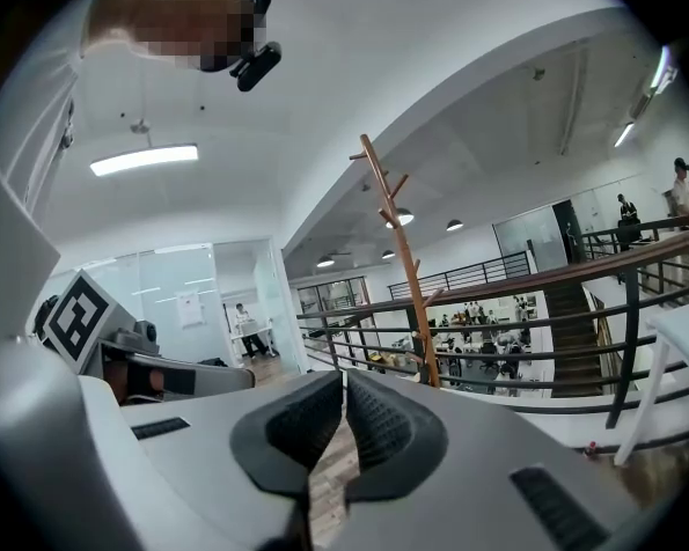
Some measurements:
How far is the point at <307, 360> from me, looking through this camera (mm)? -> 2766 mm or so.
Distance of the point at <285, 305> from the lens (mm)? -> Close to 2784 mm.
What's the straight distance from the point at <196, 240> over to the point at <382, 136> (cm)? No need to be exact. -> 285 cm
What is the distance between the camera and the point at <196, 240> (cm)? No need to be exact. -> Close to 221 cm.
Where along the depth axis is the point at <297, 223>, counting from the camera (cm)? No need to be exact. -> It's about 238 cm away.
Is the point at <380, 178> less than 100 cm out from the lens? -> Yes
